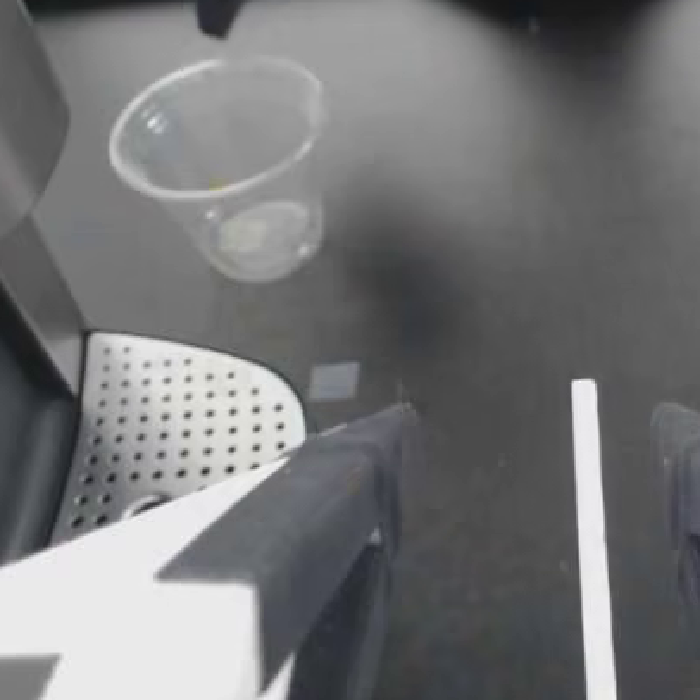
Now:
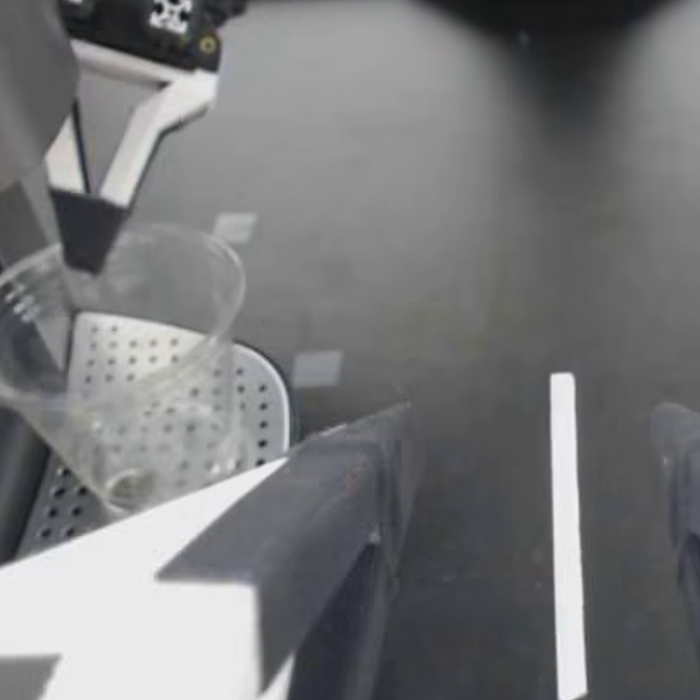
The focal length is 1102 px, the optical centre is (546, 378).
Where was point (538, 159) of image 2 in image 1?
[552, 153]
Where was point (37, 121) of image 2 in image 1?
[31, 158]
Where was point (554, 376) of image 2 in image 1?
[575, 382]
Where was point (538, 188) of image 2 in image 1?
[553, 184]
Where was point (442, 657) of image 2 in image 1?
[468, 677]
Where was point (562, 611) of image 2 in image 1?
[590, 626]
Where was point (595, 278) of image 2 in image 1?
[614, 277]
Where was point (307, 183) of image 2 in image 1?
[317, 185]
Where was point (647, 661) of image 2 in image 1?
[677, 676]
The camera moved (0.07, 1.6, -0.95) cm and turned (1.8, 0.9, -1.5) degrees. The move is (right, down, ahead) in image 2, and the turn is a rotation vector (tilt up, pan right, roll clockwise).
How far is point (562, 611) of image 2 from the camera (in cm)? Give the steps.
Match in image 1: (590, 626)
Lens distortion: small
With the camera's turn undone = (590, 626) rotated by (-1.8, -0.9, 1.5) degrees = (566, 663)
Parallax in y = 663 - 611 = 52 px
Pixels from centre = 663 - 378 = 285 px
Depth = (focal length * move down - pixels from centre * move ahead) / parallax = (1102 * 1.6 - 285 * (-0.95)) / 52 = (1763.2 - (-270.75)) / 52 = 2033.95 / 52 = 39.1 cm
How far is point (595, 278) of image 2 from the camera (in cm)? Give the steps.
Match in image 1: (614, 277)
Lens distortion: small
With the camera's turn undone = (614, 277) rotated by (-1.8, -0.9, 1.5) degrees = (599, 313)
Parallax in y = 313 - 278 = 35 px
Pixels from centre = 313 - 378 = -65 px
Depth = (focal length * move down - pixels from centre * move ahead) / parallax = (1102 * 1.6 - (-65) * (-0.95)) / 35 = (1763.2 - 61.75) / 35 = 1701.45 / 35 = 48.6 cm
